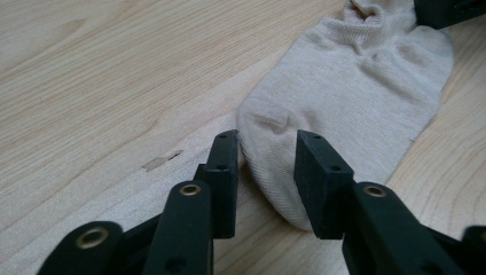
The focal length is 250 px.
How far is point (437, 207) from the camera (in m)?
0.110
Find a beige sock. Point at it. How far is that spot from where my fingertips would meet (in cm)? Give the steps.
Where the fingertips would meet: at (264, 154), depth ≈ 11.4 cm
Beige sock: at (350, 88), depth ≈ 13.7 cm
Ahead = object depth - fingertip depth = 13.7 - 11.4 = 2.3 cm
Right of the fingertips ≈ 4.9 cm
Down from the fingertips ≈ -3.5 cm
Total distance = √(ahead² + right² + down²) = √(2.3² + 4.9² + (-3.5)²) = 6.4 cm
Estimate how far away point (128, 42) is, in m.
0.150
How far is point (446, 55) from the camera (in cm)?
15.3
